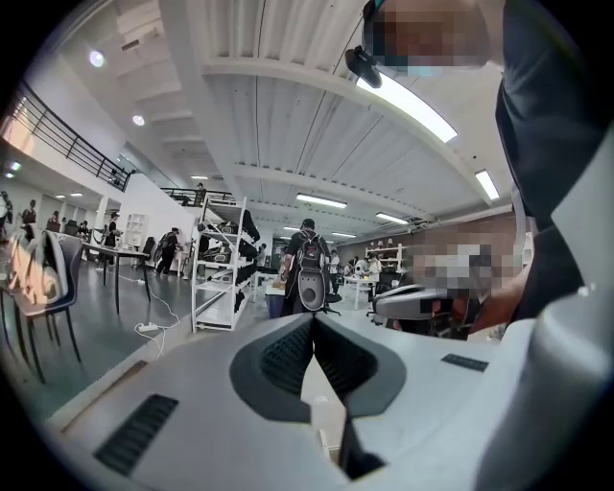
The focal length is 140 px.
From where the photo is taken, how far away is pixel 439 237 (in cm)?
347.6

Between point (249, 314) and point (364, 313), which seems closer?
point (249, 314)

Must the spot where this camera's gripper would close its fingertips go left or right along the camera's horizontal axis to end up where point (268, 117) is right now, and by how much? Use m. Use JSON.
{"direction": "left", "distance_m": 0.552}

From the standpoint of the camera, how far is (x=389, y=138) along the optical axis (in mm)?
1603

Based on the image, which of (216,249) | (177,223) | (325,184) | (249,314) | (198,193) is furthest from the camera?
(198,193)

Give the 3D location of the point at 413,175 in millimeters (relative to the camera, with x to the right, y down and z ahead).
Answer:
(1969, -1287, 2267)

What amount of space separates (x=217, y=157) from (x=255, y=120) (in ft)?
2.907

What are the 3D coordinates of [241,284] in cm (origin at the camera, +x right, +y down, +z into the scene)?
(-113.0, 67.1, 218.7)

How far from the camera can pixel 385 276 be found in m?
3.025

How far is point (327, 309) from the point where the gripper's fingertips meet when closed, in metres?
3.208

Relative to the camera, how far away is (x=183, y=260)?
3.579 m

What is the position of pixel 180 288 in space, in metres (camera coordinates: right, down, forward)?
(-2.811, 0.975, 2.447)

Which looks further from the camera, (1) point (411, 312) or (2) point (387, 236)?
(2) point (387, 236)

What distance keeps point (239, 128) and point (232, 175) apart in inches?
39.44

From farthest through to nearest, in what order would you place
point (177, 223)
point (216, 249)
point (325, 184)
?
point (177, 223) > point (325, 184) > point (216, 249)

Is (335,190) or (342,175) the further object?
(335,190)

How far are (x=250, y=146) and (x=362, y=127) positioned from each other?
170.1 centimetres

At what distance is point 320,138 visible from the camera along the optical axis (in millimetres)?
1810

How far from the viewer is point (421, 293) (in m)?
0.165

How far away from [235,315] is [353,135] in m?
3.117

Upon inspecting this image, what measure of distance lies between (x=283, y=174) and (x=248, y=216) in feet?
4.033

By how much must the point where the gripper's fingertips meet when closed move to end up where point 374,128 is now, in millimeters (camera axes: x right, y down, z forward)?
(819, -1547, 1375)

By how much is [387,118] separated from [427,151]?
926 mm

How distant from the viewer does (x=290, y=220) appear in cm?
505.2

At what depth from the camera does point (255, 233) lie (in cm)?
293.9

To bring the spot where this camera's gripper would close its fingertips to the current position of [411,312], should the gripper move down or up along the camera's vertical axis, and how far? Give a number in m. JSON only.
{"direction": "down", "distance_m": 0.037}

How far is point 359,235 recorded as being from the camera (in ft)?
18.275
